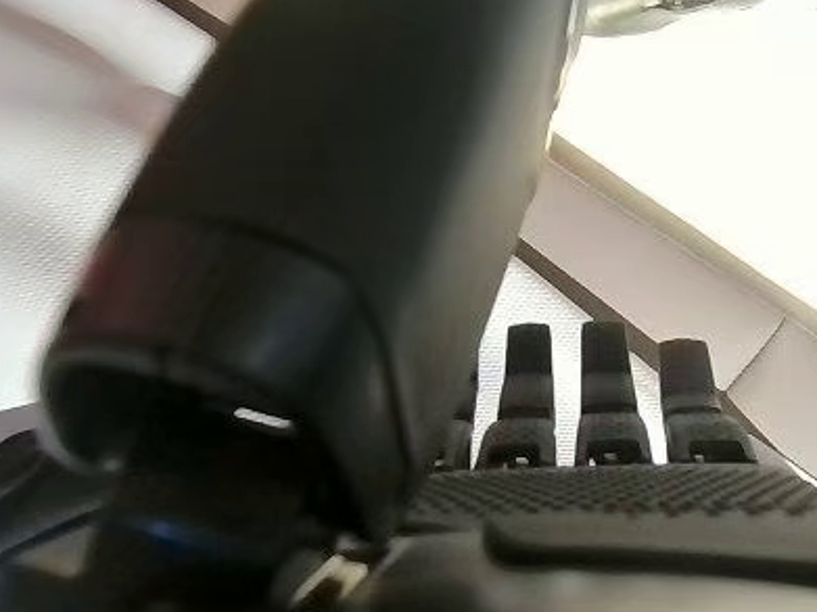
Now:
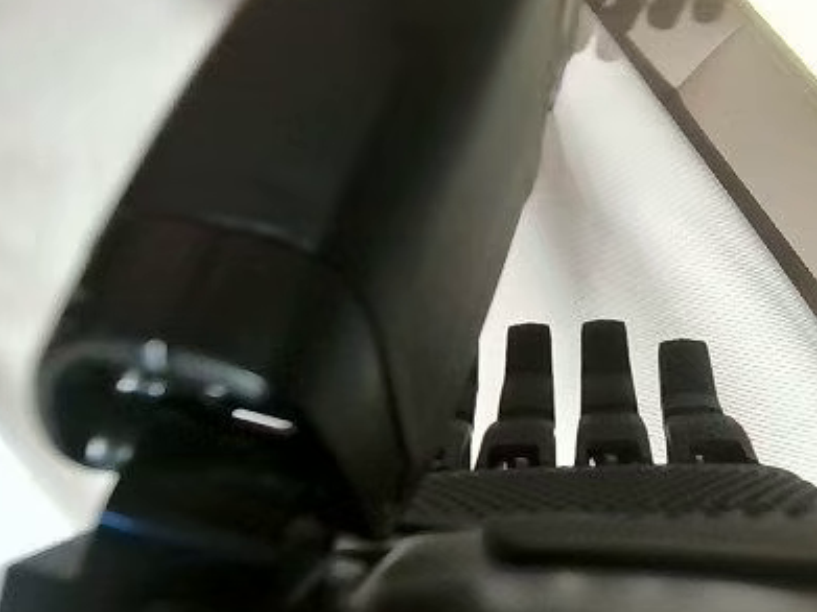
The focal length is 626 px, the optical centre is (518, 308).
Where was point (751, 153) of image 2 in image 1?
[549, 240]
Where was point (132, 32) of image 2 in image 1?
out of view
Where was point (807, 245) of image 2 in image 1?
[611, 300]
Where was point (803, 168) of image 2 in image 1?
[591, 240]
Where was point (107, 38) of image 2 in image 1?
out of view
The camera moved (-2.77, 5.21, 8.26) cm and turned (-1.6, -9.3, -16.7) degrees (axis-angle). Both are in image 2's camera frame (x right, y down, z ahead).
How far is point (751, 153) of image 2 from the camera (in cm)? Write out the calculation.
Same point in image 1: (549, 240)
Lens distortion: small
Without the rotation = (549, 240) rotated by (1.6, 9.3, 16.7) degrees = (673, 248)
Disparity in y = 248 − 153 = 95 px
Pixels from centre = 248 − 308 = -60 px
Depth = (focal length × move down − pixels from centre × move ahead) / disparity = (626 × 5.21 − (-60) × 8.26) / 95 = (3261.46 − (-495.6)) / 95 = 3757.06 / 95 = 39.5 cm
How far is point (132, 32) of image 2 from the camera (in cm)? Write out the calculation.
Same point in image 1: out of view, so can't triangulate
Estimated depth ≈ 36.5 cm
